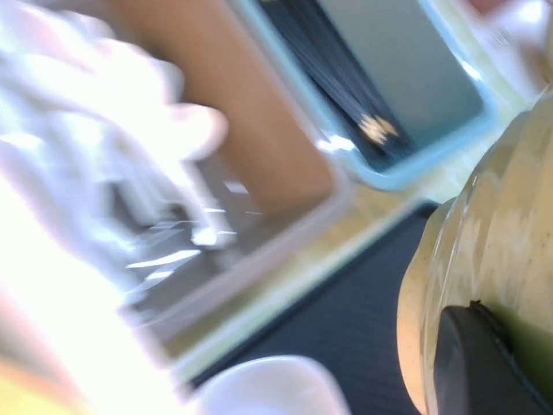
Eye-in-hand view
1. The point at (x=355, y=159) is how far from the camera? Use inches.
The point at (x=355, y=159) sits about 16.2 inches away.
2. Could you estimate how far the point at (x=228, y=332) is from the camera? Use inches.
The point at (x=228, y=332) sits about 15.3 inches away.
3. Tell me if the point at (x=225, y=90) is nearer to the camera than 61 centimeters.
yep
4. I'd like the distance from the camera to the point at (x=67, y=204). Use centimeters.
It's roughly 35.4 centimeters from the lens.
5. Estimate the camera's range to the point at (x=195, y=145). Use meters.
Estimated at 0.415 meters.
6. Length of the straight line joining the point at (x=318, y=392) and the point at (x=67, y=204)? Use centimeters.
Just about 22.2 centimeters.
